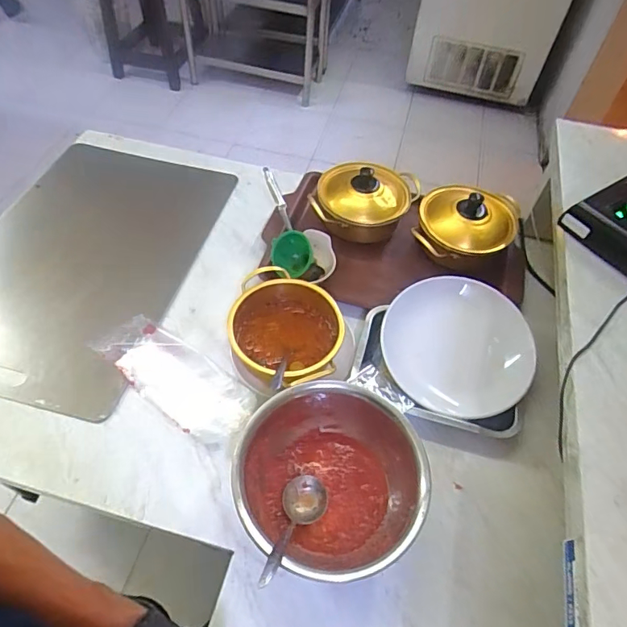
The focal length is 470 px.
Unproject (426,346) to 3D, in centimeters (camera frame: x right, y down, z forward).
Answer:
(17.5, 5.1, 73.3)

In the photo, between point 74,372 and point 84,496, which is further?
point 74,372

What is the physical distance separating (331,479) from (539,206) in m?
0.688

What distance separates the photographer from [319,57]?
8.009 ft

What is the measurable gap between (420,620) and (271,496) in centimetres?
23.0

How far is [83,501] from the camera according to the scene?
24.79 inches

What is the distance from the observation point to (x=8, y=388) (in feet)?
2.346

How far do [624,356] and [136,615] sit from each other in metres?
0.576

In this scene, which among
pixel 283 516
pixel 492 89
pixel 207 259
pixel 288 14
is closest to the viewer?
pixel 283 516

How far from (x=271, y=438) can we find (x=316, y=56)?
228.2 centimetres

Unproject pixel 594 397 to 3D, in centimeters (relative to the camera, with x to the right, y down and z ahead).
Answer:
(31.1, 9.3, 52.3)

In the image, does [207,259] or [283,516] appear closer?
[283,516]

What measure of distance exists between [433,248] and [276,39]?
192.6 cm

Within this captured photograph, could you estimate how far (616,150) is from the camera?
0.768 metres

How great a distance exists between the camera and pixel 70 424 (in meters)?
0.686

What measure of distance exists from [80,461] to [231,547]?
242mm

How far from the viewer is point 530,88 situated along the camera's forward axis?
226.3 centimetres

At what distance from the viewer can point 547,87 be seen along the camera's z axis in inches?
88.35

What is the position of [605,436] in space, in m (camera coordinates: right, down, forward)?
(0.309, 0.130, 0.501)

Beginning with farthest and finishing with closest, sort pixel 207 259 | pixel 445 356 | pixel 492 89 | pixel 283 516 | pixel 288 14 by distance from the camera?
pixel 492 89 > pixel 288 14 > pixel 207 259 > pixel 445 356 > pixel 283 516

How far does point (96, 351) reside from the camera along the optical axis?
0.710 m

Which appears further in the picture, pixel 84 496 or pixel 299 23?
pixel 299 23

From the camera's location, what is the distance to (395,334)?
75.3cm
